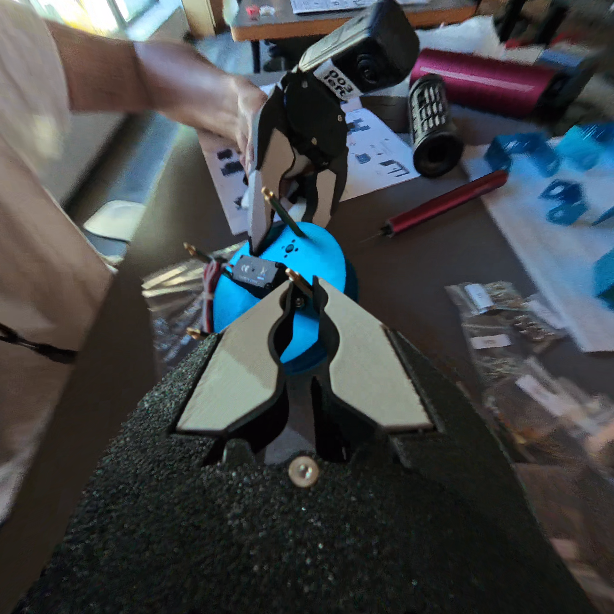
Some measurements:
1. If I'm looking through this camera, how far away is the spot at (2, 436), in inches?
approx. 11 in
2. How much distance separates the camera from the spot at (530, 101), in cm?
approx. 37 cm
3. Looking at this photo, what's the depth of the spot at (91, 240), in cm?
approx. 145 cm
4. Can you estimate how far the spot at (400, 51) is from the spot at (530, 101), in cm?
approx. 35 cm
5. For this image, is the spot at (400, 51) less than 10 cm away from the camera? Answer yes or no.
no
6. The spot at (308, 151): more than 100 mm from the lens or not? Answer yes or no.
yes
